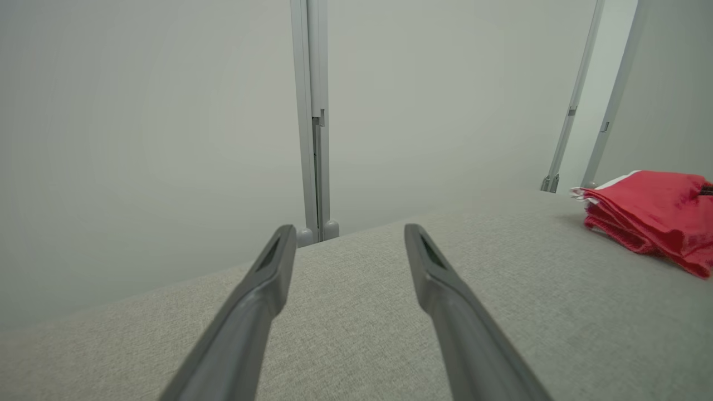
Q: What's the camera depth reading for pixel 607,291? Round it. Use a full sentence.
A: Relative to the camera, pixel 607,291 sits at a depth of 10 in.
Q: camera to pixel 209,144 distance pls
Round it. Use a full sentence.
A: The distance between the lens and pixel 209,144 is 19 in.
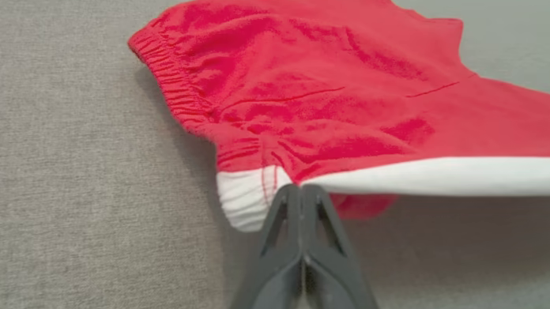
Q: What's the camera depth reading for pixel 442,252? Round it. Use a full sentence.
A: Relative to the camera, pixel 442,252 sits at a depth of 8 in.
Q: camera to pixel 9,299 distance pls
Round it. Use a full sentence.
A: The distance between the lens and pixel 9,299 is 6 in.
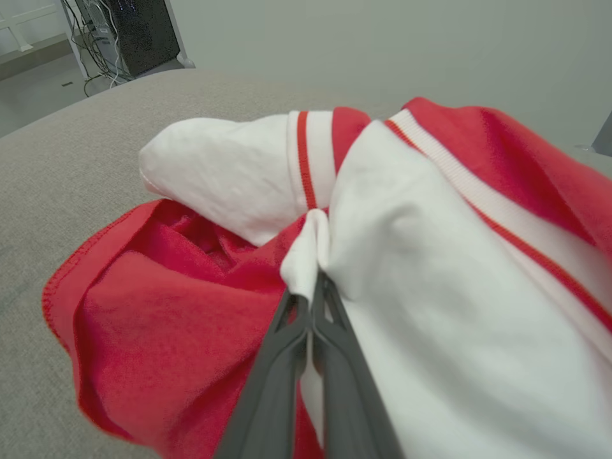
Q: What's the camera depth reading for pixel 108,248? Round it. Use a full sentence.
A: Relative to the camera, pixel 108,248 sits at a depth of 5 in.
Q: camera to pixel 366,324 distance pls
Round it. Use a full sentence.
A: The distance between the lens and pixel 366,324 is 3 in.
